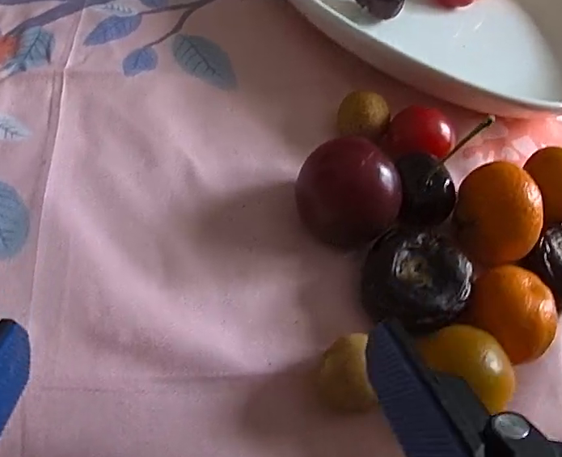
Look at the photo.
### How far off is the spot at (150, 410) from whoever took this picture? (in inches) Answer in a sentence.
From the viewpoint of this photo, the spot at (150, 410) is 5.7 inches away.

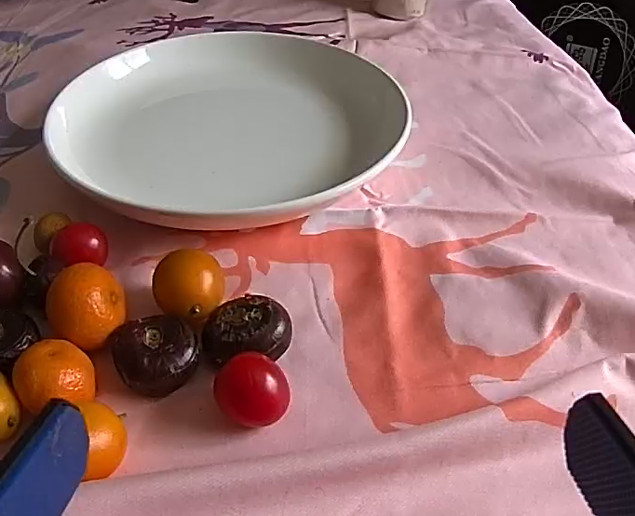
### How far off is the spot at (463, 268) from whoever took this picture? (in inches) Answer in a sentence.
From the viewpoint of this photo, the spot at (463, 268) is 12.4 inches away.

